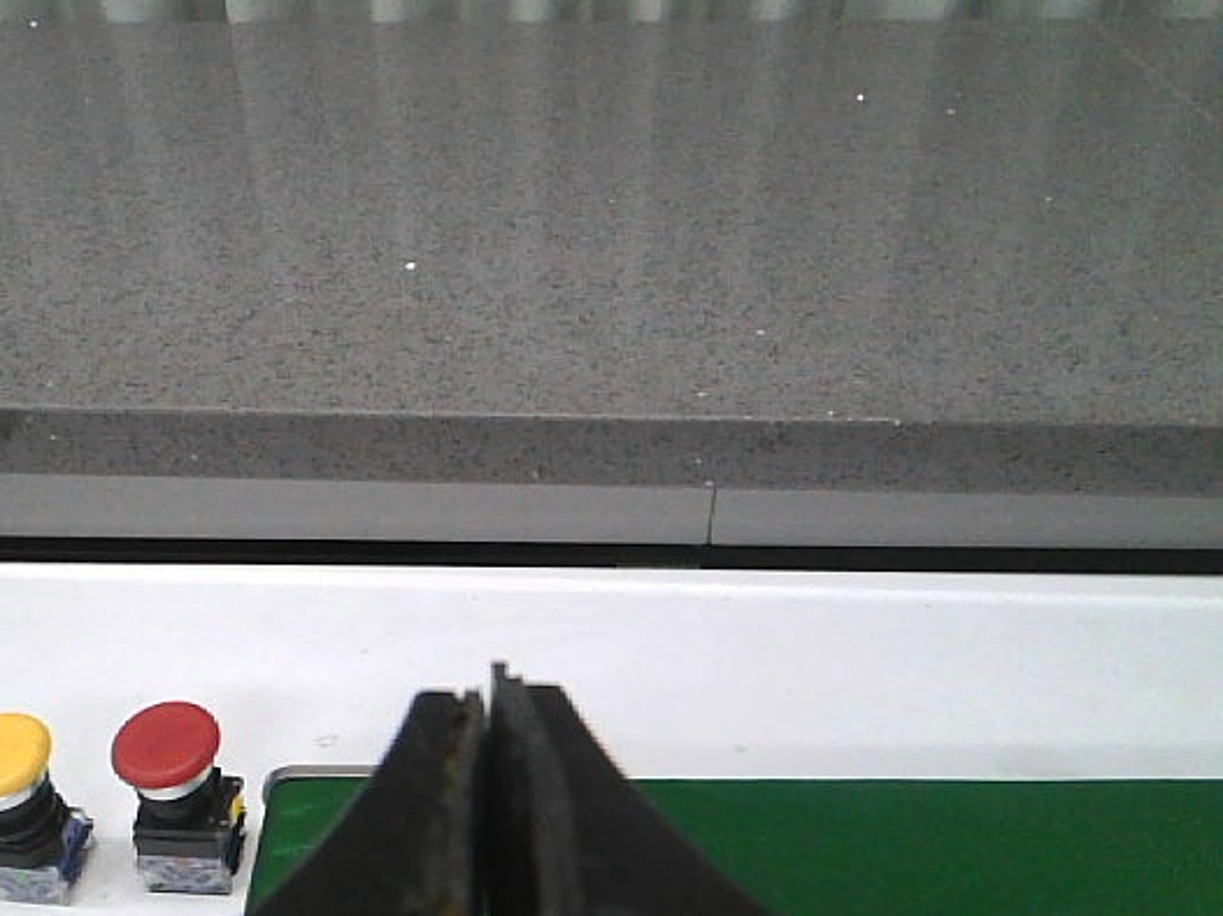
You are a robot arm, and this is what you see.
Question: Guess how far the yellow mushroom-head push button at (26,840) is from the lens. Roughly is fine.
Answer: Around 43 centimetres.

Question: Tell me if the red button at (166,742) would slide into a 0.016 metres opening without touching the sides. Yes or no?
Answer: No.

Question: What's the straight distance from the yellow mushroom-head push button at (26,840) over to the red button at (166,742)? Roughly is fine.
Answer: Around 7 centimetres.

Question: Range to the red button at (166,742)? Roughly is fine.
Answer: Around 42 centimetres.

